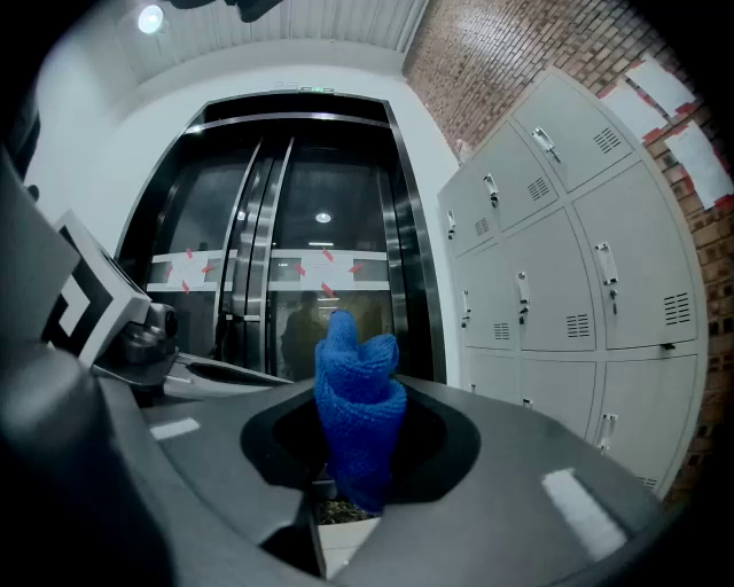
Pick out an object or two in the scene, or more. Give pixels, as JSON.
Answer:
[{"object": "blue cloth", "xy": [359, 401]}]

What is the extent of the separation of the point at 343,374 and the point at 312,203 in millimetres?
1198

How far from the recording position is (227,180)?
959 mm

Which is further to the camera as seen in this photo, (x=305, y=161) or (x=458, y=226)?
(x=305, y=161)

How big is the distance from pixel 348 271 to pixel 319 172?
31.91 inches

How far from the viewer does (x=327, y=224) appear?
102.7cm

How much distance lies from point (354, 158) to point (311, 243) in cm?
86.5

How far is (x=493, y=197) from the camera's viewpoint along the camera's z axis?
22.41 inches

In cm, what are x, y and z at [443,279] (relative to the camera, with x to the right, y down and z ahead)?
(40.2, -6.3, 87.2)

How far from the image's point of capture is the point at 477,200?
656 mm

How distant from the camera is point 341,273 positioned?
3.199ft

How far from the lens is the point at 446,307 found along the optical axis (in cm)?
84.0

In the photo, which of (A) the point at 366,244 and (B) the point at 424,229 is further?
(A) the point at 366,244

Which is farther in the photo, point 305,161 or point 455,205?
point 305,161

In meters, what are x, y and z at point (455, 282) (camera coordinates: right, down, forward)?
(0.456, -0.043, 0.834)

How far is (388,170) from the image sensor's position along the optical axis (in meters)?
1.213

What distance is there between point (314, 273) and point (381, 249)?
1.415ft

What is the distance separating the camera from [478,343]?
0.669 meters
